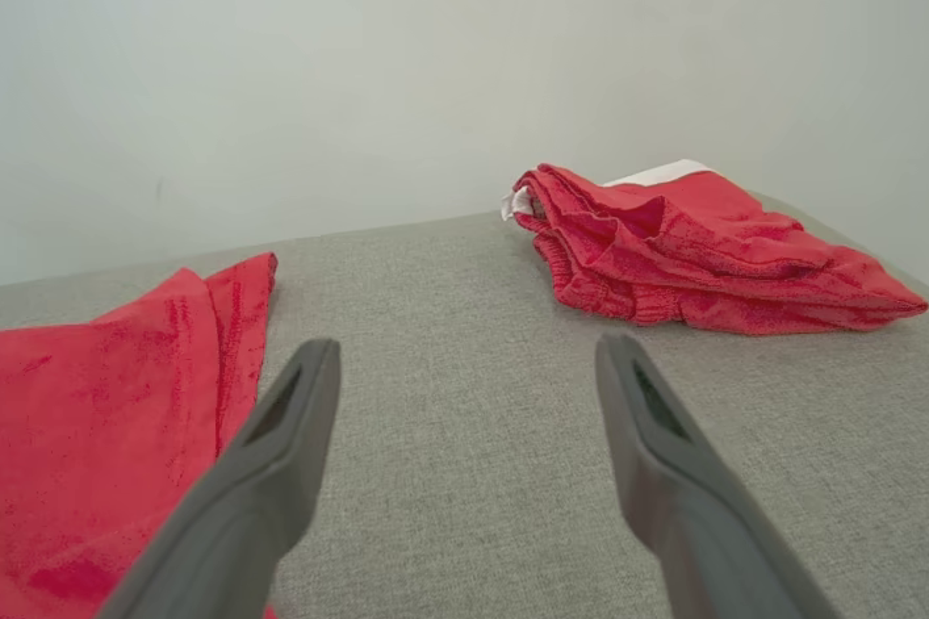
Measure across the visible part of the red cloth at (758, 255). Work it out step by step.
True span: about 16.7 cm
Edge pixels: (536, 234), (882, 267)
Apparent span = sqrt((882 - 536)^2 + (267 - 234)^2) = 348 px
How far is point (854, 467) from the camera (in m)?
0.228
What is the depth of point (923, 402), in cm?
25.6
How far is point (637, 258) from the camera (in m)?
0.283
